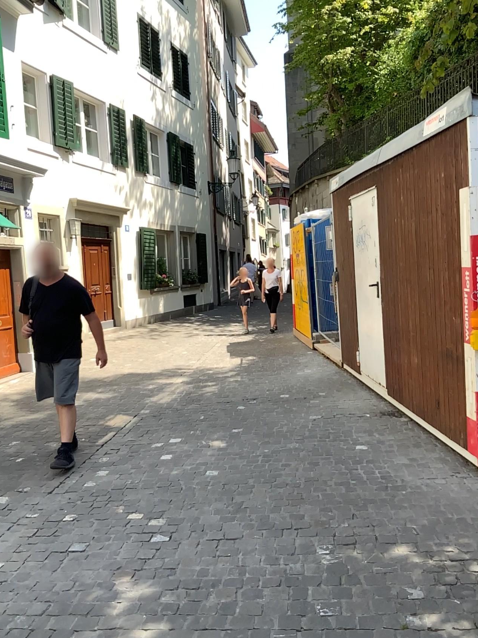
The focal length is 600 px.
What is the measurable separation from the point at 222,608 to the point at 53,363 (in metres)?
2.88

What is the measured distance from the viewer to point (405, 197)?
4.80 meters

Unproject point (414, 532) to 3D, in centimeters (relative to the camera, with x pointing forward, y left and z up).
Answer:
(322, -95, -116)

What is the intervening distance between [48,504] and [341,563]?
6.89 ft

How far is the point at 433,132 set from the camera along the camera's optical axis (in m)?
4.10

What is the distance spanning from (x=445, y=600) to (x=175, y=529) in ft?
5.18

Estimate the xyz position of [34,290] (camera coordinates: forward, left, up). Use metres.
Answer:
(4.89, 1.65, 0.23)

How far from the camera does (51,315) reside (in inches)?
193

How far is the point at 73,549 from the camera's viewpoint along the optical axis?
336 cm

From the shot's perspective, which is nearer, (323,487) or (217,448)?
(323,487)

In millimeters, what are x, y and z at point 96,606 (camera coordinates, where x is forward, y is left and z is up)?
(2779, 662, -1330)

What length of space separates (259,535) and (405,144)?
292 cm

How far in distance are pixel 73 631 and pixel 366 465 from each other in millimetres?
2392

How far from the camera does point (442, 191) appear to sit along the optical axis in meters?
4.25

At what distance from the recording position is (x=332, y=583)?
2797mm

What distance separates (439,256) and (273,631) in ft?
9.55

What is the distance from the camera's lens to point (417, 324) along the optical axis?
487cm

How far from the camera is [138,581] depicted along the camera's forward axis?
9.75ft

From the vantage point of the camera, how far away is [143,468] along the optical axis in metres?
4.62
